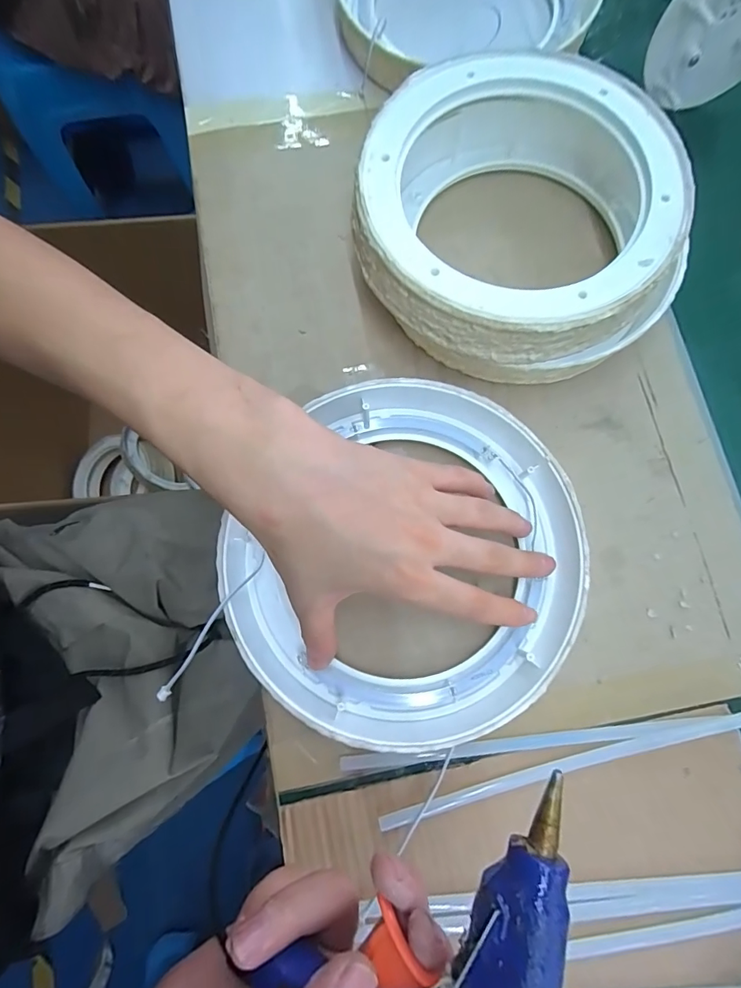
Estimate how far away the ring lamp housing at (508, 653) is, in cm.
28.0
